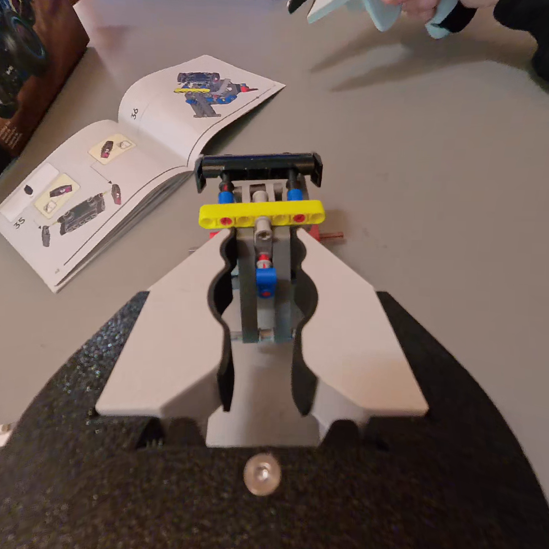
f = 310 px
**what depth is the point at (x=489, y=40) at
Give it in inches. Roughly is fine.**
12 in.

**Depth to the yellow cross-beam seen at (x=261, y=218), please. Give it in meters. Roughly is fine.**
I'd say 0.13 m.

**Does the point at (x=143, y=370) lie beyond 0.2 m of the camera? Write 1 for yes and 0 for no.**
0

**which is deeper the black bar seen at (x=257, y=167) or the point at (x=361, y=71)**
It's the point at (x=361, y=71).

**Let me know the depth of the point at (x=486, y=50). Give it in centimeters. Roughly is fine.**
29 cm from the camera.

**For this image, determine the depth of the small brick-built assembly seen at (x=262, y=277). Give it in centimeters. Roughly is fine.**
Roughly 13 cm from the viewpoint.

